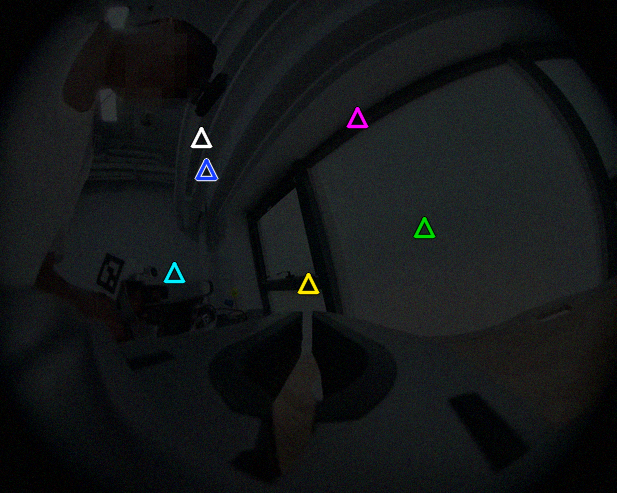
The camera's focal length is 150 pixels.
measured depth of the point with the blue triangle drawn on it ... 102.4 cm
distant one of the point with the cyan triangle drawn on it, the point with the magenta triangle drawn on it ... the point with the cyan triangle drawn on it
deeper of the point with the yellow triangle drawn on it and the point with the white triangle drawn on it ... the point with the white triangle drawn on it
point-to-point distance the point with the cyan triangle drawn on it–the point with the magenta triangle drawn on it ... 268.9 cm
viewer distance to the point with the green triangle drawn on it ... 57.0 cm
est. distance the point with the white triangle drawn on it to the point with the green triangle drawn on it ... 293.9 cm
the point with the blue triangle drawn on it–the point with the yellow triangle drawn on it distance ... 127.9 cm
